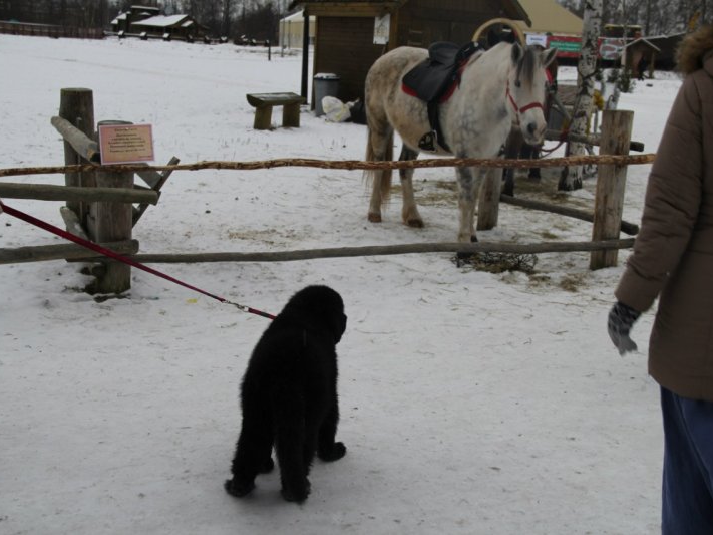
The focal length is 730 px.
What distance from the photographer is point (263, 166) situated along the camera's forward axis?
5941mm

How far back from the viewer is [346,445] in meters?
3.78

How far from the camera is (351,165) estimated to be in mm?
6112

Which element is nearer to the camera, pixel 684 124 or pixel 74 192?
pixel 684 124

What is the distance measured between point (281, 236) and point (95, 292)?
2297mm

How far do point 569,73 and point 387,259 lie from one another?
3561 cm

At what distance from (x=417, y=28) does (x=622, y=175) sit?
10324 millimetres

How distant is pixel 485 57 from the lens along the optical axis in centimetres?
735

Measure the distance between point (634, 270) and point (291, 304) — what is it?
5.46 ft

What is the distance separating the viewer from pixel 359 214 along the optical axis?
28.8 feet

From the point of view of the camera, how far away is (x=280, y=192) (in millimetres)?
9408

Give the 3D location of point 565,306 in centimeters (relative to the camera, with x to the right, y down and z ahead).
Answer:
(177, 33, 611)

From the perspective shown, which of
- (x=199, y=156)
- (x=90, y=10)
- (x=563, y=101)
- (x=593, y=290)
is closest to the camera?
(x=593, y=290)

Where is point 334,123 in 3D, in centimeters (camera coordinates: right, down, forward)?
(-48, -316, 1599)

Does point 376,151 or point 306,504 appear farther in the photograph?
point 376,151

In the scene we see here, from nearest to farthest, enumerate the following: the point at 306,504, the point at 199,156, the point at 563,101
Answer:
the point at 306,504 < the point at 199,156 < the point at 563,101

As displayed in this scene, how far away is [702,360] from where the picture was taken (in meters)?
2.07

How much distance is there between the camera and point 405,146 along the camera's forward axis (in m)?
8.82

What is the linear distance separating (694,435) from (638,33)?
35277mm

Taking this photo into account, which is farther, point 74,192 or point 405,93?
point 405,93

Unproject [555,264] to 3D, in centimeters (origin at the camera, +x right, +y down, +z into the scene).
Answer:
(202, -3, 734)

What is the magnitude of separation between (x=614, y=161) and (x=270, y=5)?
76.1 metres

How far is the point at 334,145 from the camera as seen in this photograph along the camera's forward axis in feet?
43.9
